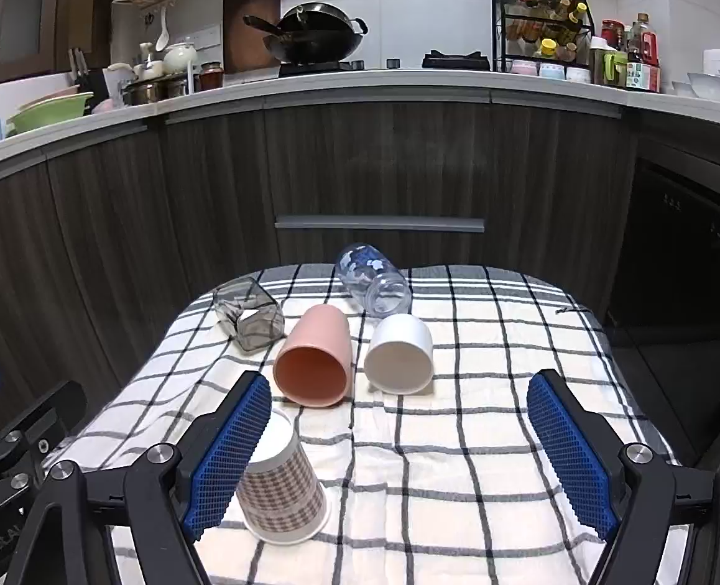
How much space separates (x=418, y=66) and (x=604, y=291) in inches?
40.92

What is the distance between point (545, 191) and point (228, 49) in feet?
4.472

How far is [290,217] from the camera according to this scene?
1.054m

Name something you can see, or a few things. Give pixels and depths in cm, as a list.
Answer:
- wok [313,32]: 92.1 cm
- counter [393,84]: 80.8 cm

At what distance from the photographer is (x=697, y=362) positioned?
0.511 m

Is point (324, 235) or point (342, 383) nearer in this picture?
point (342, 383)

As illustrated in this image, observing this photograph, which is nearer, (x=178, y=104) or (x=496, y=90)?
(x=496, y=90)

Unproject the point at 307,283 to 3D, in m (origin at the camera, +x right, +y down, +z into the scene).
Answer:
(-0.083, -0.013, 0.599)

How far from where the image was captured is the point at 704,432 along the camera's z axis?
45.8 cm

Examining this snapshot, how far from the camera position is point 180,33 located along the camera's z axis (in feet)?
4.183

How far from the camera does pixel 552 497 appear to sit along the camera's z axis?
246 millimetres

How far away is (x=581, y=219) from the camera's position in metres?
0.886

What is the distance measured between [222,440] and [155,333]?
1.184 metres

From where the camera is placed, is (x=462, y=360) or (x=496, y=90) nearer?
(x=462, y=360)

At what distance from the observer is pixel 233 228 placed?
1.102 m

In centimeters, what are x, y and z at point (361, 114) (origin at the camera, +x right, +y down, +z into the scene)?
(-0.3, -44.1, 87.7)

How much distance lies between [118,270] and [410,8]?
1336mm

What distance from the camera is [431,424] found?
0.339 metres
